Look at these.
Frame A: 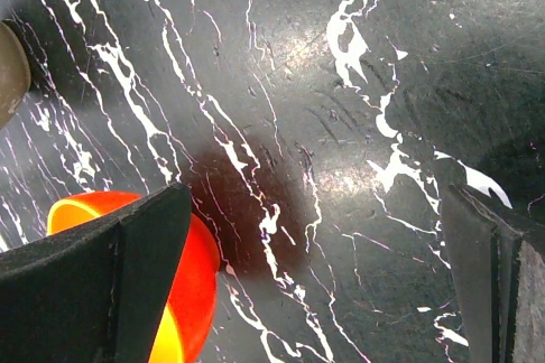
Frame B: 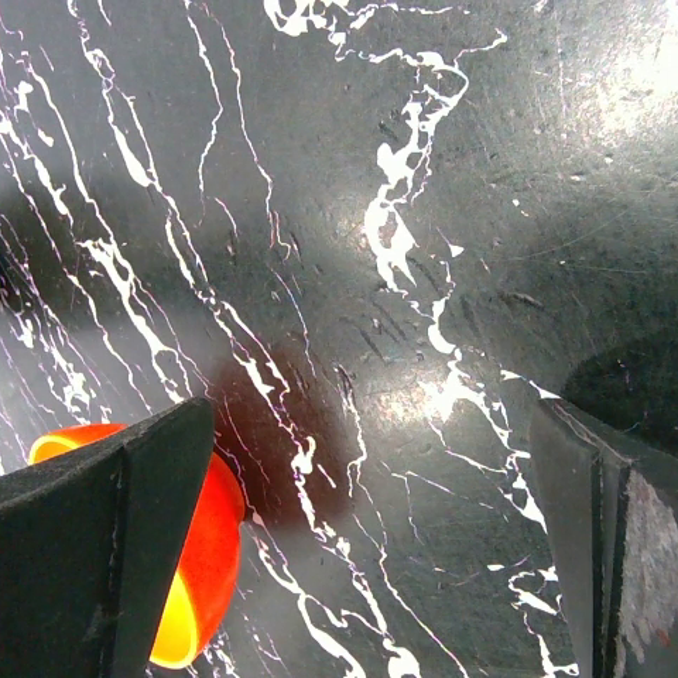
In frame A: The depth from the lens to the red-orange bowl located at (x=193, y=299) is 0.213 metres.
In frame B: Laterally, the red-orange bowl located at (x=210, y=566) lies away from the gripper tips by 0.066 metres left.
